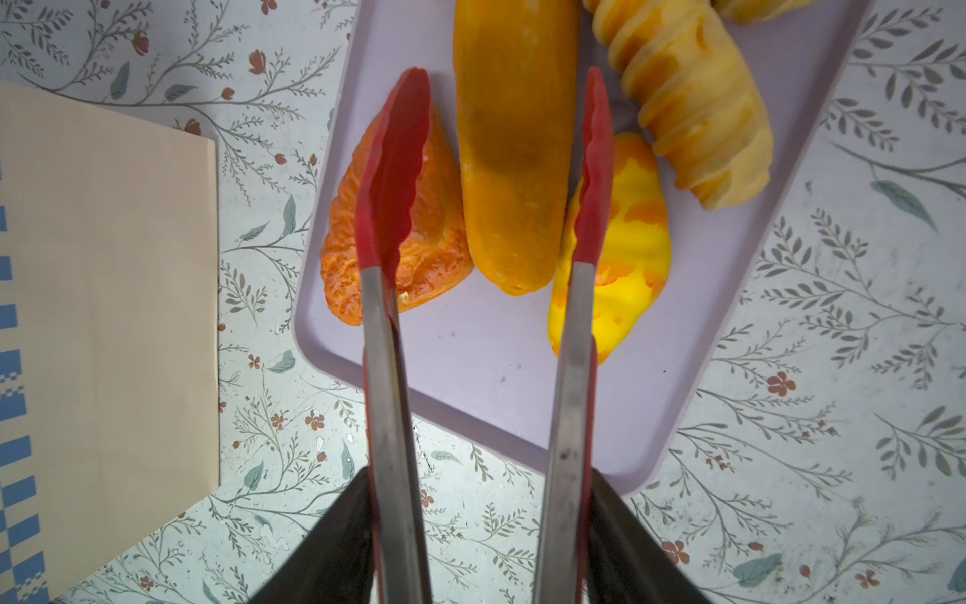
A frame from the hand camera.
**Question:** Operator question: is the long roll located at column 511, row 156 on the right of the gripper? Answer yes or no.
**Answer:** yes

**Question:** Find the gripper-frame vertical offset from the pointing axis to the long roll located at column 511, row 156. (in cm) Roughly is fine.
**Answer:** 7 centimeters up

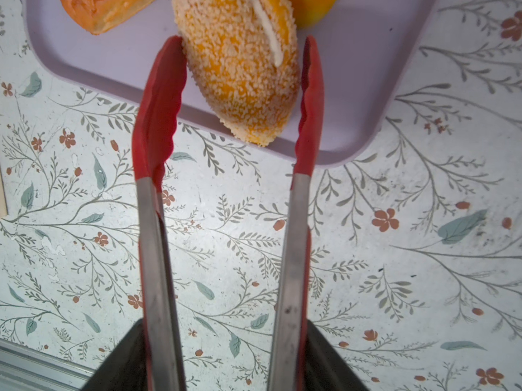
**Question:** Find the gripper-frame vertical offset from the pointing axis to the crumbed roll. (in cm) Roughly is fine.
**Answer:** 9 centimeters up

